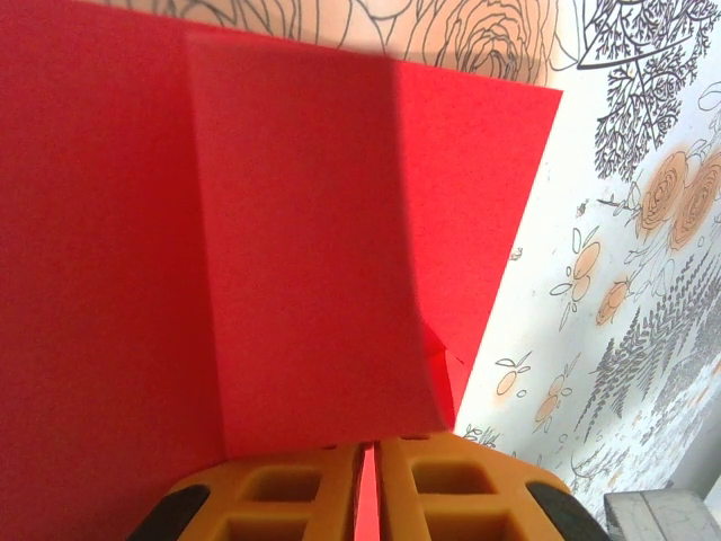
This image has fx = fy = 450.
**Question:** lateral/vertical alignment correction for the layered paper at (305, 249)
Give it in mm. Format: JSON Positive means right and down.
**Answer:** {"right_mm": -9, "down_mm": -48}

**Question:** Estimate the camera's range to the layered paper at (305, 249). Give it in mm. Format: JSON
**Answer:** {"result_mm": 61}

